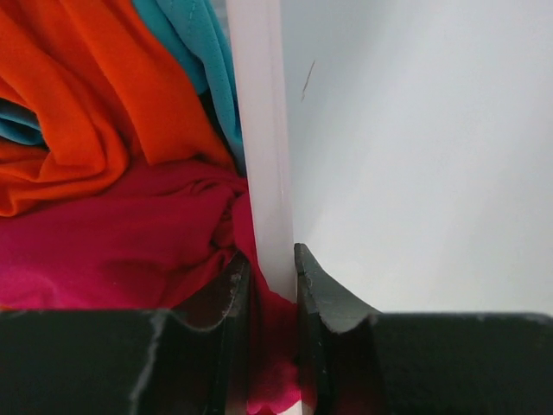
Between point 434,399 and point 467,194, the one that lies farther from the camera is point 467,194.
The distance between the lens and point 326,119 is 22.9 cm.
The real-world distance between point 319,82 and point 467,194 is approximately 13.8 cm.
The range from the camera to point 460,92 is 21.6 cm.
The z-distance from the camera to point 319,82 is 21.7 cm.
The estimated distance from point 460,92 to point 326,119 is 8.8 cm.
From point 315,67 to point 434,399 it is 21.3 cm.
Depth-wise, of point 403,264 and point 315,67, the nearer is point 315,67.
